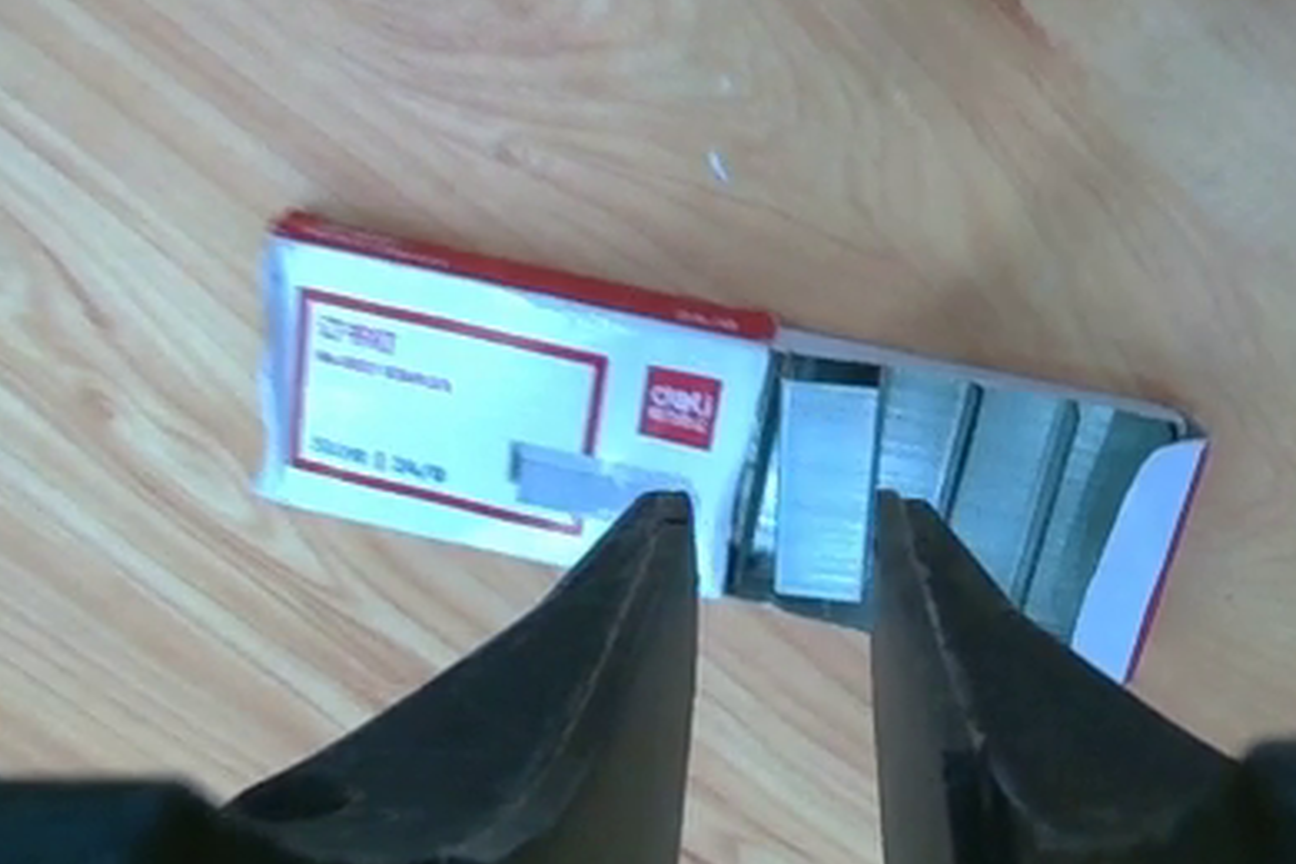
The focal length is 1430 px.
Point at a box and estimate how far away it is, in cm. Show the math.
Location: (496, 390)
Edges: (266, 352), (1172, 551)
Size in pixels = √((1172 − 266)² + (551 − 352)²) = 928 px
Physical size ≈ 12.4 cm
Distance from the camera = focal length × physical size / size in pixels = 1430 × 12.4 / 928 = 19.1 cm
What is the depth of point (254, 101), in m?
0.191
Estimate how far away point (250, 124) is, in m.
0.193
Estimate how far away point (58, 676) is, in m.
0.228
